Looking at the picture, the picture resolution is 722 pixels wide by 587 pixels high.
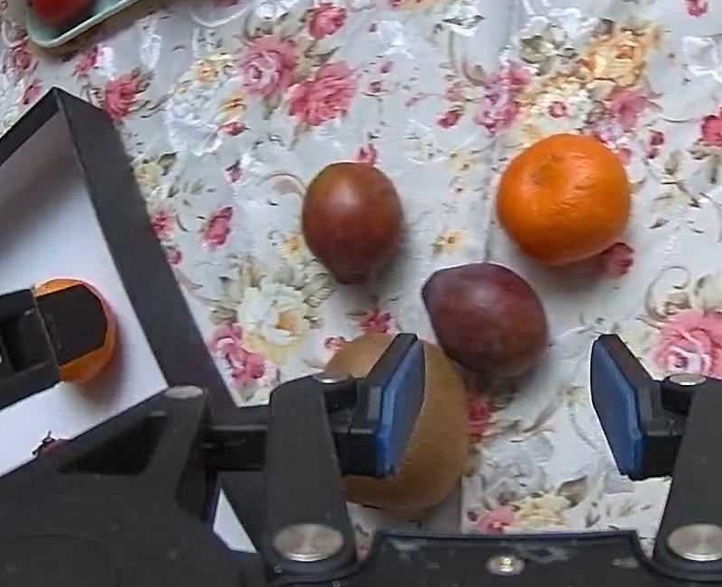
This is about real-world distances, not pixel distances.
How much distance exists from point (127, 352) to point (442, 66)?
0.175m

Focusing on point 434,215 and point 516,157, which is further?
point 434,215

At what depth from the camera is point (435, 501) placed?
211mm

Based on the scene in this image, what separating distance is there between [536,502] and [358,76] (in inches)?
6.74

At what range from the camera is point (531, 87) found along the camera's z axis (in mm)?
229

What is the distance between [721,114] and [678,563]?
0.198 metres

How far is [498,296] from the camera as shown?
0.665 feet

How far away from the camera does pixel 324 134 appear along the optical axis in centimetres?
25.5

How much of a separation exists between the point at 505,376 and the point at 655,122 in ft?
0.340

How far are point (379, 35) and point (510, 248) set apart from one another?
99mm

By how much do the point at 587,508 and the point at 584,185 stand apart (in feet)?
0.362

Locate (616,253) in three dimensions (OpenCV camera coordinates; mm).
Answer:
(86, -12, 216)

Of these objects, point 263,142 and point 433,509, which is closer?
point 433,509

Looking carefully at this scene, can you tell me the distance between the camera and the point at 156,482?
74 mm

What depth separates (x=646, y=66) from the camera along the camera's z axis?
0.212 meters

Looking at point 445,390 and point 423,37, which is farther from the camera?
point 423,37

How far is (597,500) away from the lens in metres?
0.213

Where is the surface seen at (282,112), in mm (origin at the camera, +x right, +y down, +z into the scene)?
(-33, -71, 261)

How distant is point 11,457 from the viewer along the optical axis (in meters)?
0.301

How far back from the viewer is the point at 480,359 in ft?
0.677

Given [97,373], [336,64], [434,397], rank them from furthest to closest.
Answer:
[97,373] > [336,64] > [434,397]

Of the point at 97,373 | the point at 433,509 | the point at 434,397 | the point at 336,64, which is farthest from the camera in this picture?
the point at 97,373

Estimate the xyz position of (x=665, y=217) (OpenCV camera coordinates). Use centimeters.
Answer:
(10.2, -2.4, 21.0)
